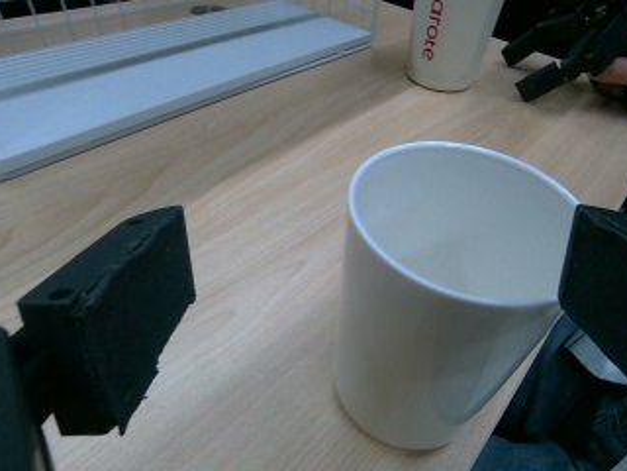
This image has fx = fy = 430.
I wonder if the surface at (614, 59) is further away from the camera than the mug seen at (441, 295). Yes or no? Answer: Yes.
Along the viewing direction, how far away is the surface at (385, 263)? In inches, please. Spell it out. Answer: Four inches.
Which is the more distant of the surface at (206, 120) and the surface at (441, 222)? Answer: The surface at (206, 120).
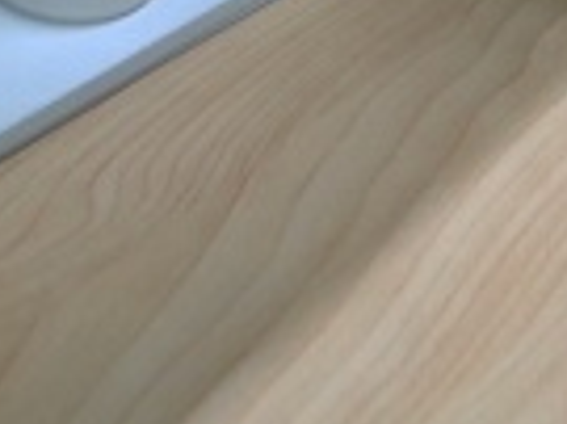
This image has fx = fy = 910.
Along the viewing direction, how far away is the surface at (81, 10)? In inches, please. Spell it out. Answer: Eleven inches.
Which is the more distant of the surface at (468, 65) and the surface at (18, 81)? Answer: The surface at (468, 65).
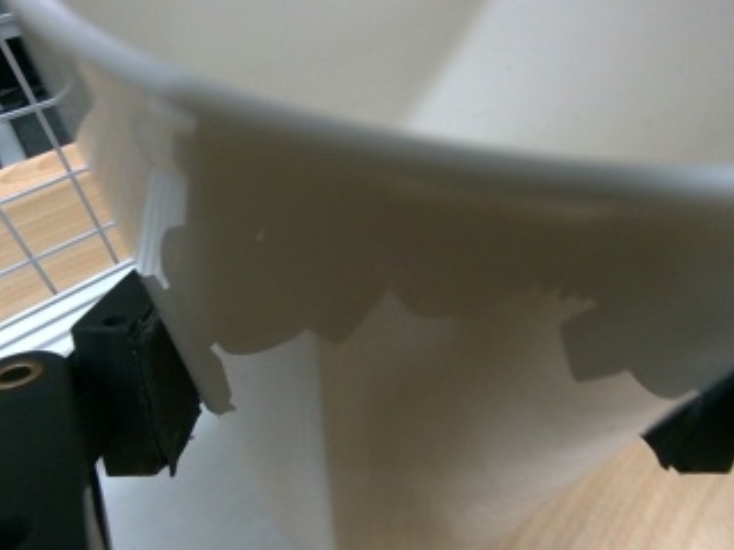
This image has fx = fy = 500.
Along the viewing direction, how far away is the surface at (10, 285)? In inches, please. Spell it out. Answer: Eight inches.
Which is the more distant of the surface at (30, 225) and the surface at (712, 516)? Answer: The surface at (30, 225).
